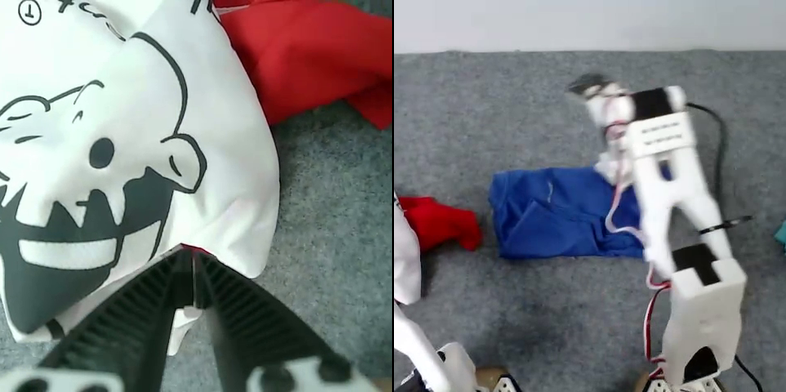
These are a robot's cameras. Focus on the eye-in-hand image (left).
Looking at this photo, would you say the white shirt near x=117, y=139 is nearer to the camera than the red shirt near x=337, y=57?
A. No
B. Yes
B
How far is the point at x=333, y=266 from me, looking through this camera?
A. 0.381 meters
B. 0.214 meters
B
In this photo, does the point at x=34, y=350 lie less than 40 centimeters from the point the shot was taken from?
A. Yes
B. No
A
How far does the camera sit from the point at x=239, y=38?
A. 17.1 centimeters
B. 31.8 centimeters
A
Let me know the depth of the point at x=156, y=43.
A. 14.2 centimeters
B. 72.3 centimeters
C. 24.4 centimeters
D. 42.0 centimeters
A
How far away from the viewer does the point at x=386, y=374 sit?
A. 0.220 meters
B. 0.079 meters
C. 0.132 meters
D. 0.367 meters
A
